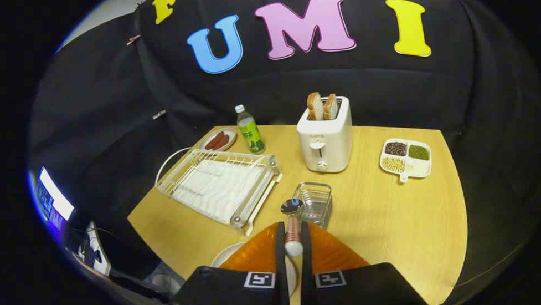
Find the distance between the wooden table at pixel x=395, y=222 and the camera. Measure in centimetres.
29cm.
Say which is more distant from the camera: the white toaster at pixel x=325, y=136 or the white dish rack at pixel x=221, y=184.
The white dish rack.
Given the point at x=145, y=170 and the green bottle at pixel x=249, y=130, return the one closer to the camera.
The green bottle at pixel x=249, y=130.
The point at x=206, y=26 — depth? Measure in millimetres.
636mm.
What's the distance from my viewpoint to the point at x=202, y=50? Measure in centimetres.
74cm.
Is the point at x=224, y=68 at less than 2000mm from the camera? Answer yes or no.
Yes.
